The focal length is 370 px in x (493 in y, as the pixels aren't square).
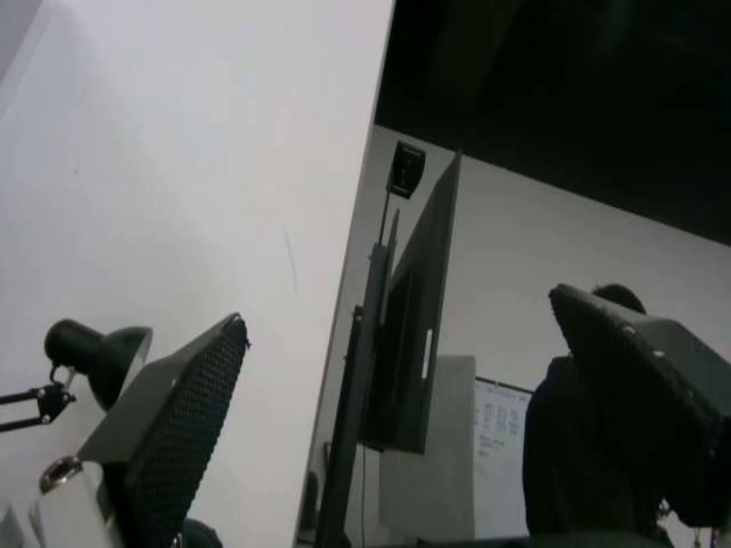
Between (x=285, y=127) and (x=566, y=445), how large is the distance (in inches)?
41.95

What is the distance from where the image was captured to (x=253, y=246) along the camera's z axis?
2.712 ft

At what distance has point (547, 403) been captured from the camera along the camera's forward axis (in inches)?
47.78

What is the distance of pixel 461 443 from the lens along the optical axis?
1587 mm

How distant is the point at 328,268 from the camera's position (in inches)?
32.55

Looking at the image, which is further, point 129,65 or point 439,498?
point 439,498

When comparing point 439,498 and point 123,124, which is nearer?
point 123,124

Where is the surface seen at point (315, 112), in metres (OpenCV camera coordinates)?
(-0.134, -0.305, 0.894)

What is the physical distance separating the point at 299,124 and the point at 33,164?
625mm

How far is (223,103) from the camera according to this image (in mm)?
890

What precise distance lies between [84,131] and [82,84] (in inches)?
4.01

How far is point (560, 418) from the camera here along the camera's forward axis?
115.7 cm

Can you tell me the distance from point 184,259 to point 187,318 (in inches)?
3.91

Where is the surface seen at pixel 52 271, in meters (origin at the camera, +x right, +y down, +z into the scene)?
(-0.708, -0.015, 0.801)

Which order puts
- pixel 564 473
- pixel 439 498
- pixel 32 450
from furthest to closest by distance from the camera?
pixel 439 498 > pixel 564 473 > pixel 32 450

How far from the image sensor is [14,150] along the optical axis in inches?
33.39

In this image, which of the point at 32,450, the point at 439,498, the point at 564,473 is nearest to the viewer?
the point at 32,450

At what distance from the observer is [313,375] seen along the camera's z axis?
0.79 m

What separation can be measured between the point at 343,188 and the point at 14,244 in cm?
74.2

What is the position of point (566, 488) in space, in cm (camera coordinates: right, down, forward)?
(58.8, 47.1, 111.0)

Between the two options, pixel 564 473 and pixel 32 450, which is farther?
pixel 564 473

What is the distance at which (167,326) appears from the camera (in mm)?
795

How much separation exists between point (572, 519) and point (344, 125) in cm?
105.7
